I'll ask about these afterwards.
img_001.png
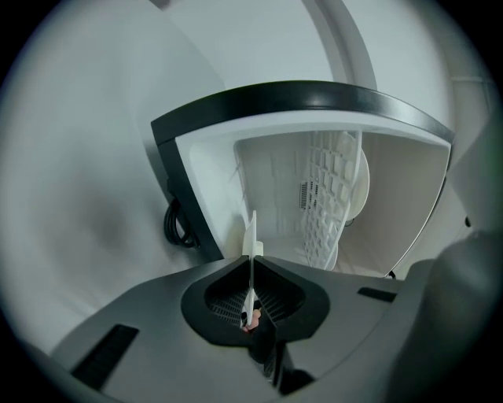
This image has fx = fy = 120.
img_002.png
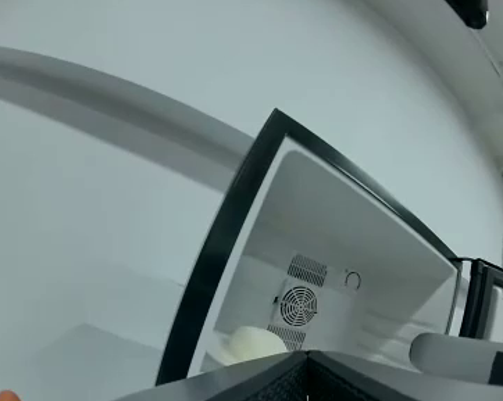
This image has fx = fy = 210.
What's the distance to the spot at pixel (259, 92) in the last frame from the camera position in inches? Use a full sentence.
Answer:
The camera depth at the spot at pixel (259, 92) in the last frame is 28.2 inches.
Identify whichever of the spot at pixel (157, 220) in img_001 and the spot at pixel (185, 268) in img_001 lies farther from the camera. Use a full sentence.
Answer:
Seen from the camera, of the spot at pixel (157, 220) in img_001 and the spot at pixel (185, 268) in img_001 the further one is the spot at pixel (185, 268) in img_001.
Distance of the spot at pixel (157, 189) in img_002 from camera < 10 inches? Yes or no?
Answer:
no
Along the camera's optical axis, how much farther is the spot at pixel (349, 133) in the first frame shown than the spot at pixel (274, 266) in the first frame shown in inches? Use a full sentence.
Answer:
Taking the spot at pixel (274, 266) in the first frame shown as the reference, the spot at pixel (349, 133) in the first frame shown is farther away by 1.1 inches.
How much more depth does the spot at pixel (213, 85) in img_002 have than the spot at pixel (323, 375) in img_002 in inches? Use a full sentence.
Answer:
Behind the spot at pixel (323, 375) in img_002, at a greater camera distance, sits the spot at pixel (213, 85) in img_002, by 24.1 inches.
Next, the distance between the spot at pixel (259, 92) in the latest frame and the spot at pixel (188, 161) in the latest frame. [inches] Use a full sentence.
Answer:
The estimated distance from the spot at pixel (188, 161) in the latest frame to the spot at pixel (259, 92) in the latest frame is 13.1 inches.
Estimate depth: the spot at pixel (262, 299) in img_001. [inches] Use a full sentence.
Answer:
The estimated depth of the spot at pixel (262, 299) in img_001 from the camera is 3.5 inches.
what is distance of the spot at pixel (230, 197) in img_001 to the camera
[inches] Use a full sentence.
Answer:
The spot at pixel (230, 197) in img_001 has a depth from the camera of 6.8 inches.
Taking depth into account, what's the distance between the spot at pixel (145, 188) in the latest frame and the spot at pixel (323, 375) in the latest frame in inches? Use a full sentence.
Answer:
The real-world distance between the spot at pixel (145, 188) in the latest frame and the spot at pixel (323, 375) in the latest frame is approximately 29.5 inches.
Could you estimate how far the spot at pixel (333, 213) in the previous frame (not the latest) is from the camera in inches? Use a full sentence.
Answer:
The camera sees the spot at pixel (333, 213) in the previous frame (not the latest) at a depth of 7.0 inches.
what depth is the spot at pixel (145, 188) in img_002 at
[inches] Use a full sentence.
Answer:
The spot at pixel (145, 188) in img_002 lies at roughly 27.7 inches from the camera.
